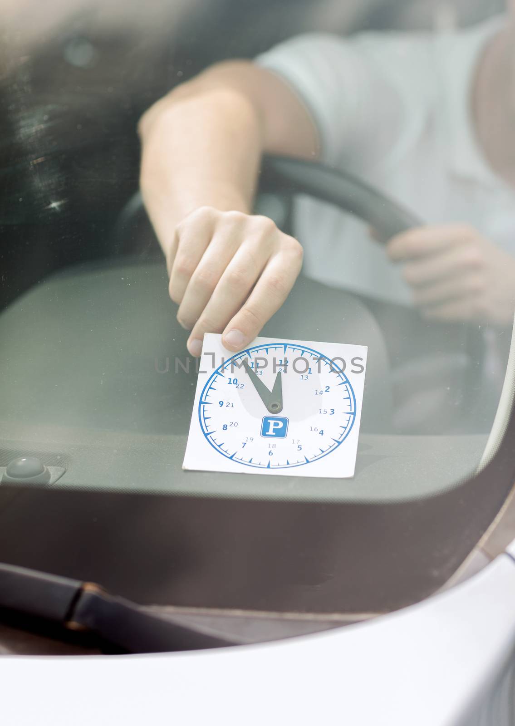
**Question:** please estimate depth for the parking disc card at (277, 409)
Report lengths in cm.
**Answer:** Its depth is about 74.4 cm.

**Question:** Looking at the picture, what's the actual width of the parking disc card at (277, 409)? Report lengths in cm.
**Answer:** About 12.5 cm.

